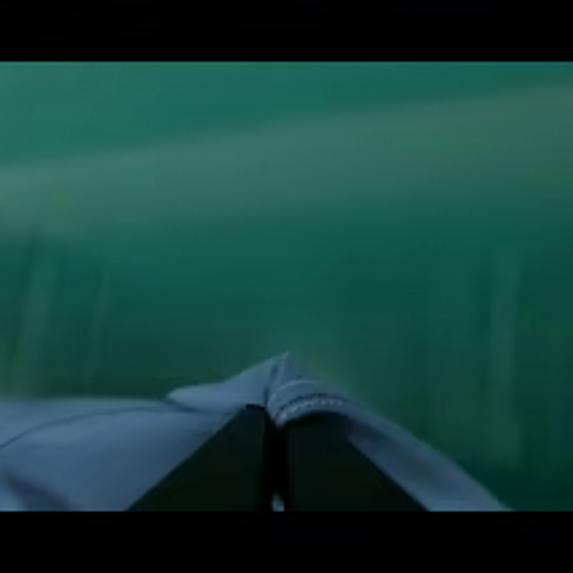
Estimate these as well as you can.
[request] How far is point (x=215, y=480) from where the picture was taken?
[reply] 4.4 inches
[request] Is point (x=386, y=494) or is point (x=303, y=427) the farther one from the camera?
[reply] point (x=303, y=427)
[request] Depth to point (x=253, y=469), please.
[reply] 4.6 inches
